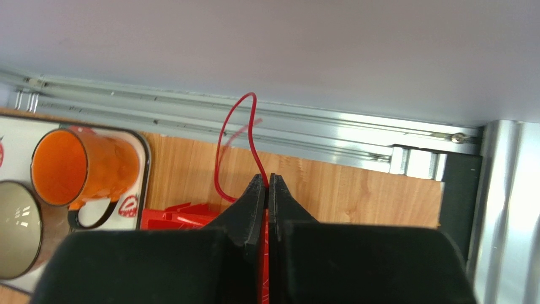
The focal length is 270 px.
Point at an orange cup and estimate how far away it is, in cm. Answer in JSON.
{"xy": [93, 174], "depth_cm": 30.4}
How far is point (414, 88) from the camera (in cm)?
22.6
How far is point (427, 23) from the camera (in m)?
0.131
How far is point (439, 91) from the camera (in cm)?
22.0
